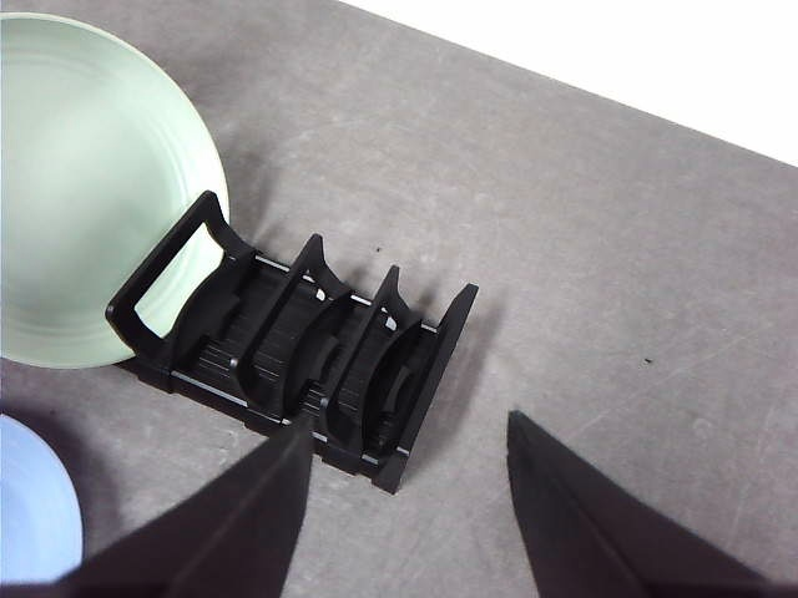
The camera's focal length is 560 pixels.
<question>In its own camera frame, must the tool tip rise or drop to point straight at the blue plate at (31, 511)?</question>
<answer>down</answer>
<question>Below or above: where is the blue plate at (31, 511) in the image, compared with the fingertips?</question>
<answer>below</answer>
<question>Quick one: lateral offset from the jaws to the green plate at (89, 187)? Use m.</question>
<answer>left by 0.201 m</answer>
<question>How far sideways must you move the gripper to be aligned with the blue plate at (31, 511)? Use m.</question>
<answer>left by 0.210 m</answer>
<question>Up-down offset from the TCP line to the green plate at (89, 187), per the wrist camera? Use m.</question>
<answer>up by 0.008 m</answer>
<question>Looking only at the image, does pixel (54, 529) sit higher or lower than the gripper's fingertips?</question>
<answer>lower</answer>
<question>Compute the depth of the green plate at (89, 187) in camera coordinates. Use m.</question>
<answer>approximately 0.355 m</answer>
